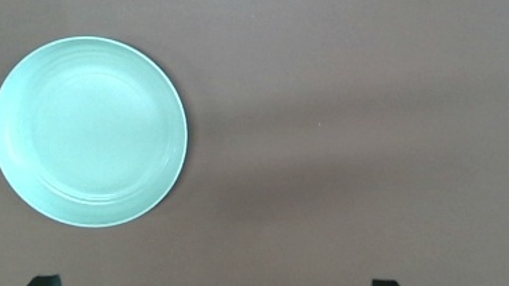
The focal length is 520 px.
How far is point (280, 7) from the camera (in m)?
0.54
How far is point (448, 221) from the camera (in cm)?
56.9
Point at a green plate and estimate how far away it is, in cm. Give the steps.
Location: (89, 131)
Endpoints: (89, 37), (89, 227)
Apparent span = 227 - 37 = 190 px
Physical span ~ 19.8 cm
Distance from the camera = focal length * physical span / apparent span = 520 * 19.8 / 190 = 54.2 cm
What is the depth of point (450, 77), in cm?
54.8
